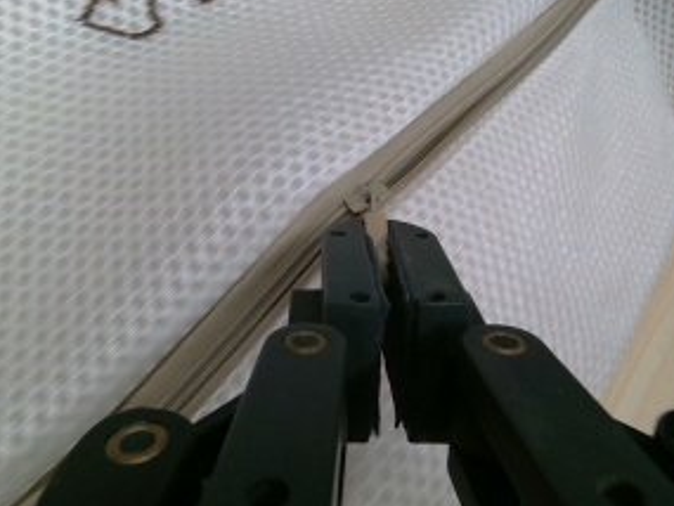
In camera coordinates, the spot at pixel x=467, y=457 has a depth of 73 millimeters.
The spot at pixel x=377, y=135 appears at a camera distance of 130 millimeters.
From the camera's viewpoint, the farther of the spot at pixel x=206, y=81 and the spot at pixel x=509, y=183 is the spot at pixel x=509, y=183.
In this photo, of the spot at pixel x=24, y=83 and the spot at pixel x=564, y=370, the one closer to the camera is the spot at pixel x=564, y=370.
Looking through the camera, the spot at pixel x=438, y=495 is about 109 millimeters away.
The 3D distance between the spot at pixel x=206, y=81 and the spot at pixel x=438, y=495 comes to 111 millimeters.
